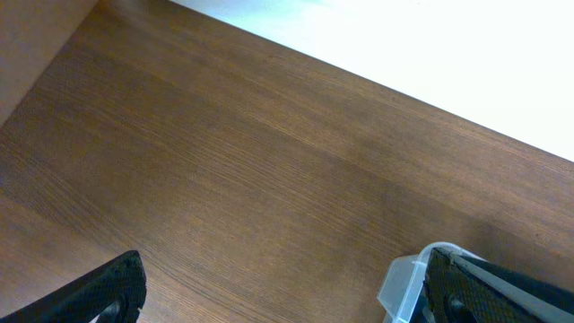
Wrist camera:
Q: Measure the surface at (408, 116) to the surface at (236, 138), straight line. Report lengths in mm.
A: 282 mm
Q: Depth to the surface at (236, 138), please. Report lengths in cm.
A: 46.7 cm
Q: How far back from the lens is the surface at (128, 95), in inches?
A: 19.2 in
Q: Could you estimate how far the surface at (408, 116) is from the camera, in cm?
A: 47.3 cm
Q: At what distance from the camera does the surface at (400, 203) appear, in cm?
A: 43.8 cm
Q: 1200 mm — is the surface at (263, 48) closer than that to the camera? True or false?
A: true
